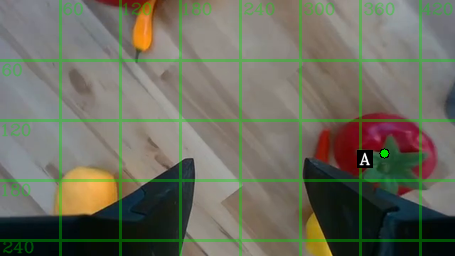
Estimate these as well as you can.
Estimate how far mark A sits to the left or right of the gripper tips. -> 9.9 cm to the right.
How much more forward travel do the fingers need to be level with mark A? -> Around 5.3 cm.
